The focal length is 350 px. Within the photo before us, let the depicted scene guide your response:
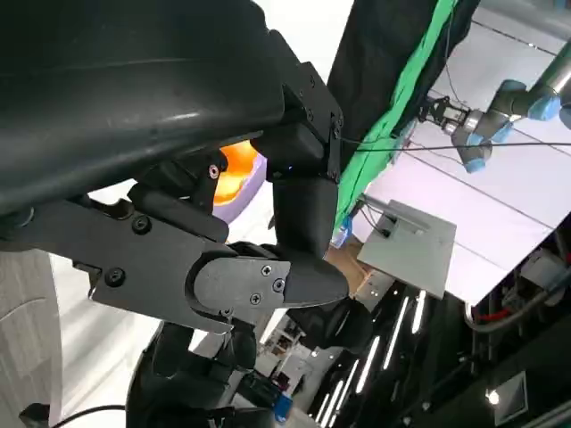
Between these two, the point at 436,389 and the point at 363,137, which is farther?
the point at 436,389

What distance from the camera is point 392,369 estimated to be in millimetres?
5280

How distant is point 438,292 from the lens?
4.306 ft

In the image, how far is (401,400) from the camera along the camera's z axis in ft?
15.323

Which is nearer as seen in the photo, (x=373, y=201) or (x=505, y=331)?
(x=373, y=201)

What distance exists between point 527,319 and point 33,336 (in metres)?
4.220

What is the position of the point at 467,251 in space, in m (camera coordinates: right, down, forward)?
(1.112, 0.224, 2.190)

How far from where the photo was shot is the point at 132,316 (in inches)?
16.21

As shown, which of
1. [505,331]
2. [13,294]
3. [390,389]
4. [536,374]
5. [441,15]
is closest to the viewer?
[441,15]

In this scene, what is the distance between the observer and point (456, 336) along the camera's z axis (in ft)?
14.803

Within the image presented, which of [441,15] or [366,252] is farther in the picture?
[366,252]

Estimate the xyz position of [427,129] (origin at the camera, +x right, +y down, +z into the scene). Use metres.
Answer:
(0.797, -0.499, 2.031)

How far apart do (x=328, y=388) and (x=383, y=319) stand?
4.741 ft

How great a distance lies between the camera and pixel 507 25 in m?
1.773

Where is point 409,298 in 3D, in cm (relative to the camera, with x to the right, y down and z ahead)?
(192.8, 135.3, 569.9)

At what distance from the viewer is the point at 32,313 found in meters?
1.307

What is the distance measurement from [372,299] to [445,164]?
14.538 feet

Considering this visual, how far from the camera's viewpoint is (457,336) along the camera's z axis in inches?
177.68

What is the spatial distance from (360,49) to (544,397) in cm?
334.9

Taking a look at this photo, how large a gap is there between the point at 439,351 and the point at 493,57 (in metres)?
3.684

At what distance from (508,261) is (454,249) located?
0.305 metres

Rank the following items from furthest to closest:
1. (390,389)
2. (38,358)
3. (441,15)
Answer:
(390,389) → (38,358) → (441,15)

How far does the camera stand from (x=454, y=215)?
2147 millimetres
